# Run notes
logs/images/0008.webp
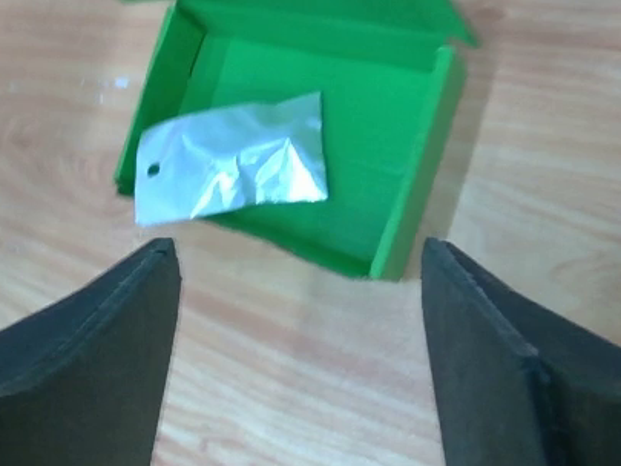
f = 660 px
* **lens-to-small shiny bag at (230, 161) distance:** 25.3 cm.
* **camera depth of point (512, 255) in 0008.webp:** 22.1 cm.
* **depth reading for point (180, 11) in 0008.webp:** 27.2 cm.
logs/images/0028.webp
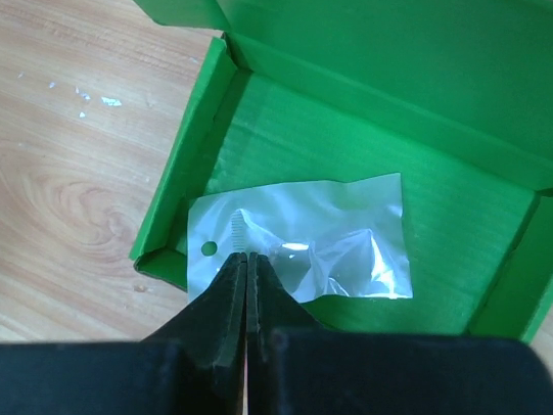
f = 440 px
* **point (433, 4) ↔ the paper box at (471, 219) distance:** 10.2 cm.
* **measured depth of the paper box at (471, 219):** 16.0 cm.
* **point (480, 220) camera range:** 15.9 cm.
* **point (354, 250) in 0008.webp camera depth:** 24.6 cm.
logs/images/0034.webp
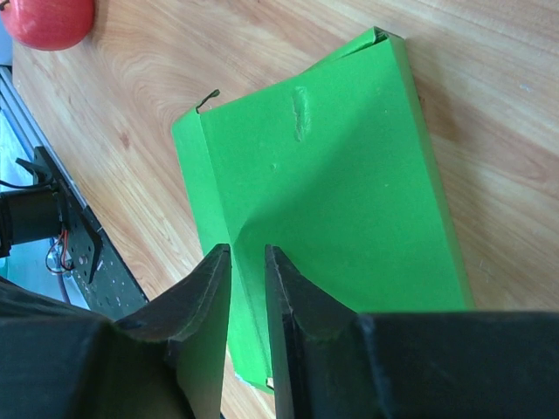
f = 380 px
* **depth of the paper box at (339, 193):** 14.0 cm.
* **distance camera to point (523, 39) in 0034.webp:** 12.9 cm.
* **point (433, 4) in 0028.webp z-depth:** 7.5 cm.
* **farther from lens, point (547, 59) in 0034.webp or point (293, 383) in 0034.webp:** Point (547, 59) in 0034.webp.
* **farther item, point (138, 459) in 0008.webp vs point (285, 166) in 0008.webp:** Point (285, 166) in 0008.webp.
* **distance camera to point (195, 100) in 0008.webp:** 28.8 cm.
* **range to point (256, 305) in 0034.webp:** 15.5 cm.
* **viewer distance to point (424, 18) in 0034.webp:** 14.8 cm.
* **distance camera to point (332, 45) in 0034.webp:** 17.5 cm.
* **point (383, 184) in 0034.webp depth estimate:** 13.6 cm.
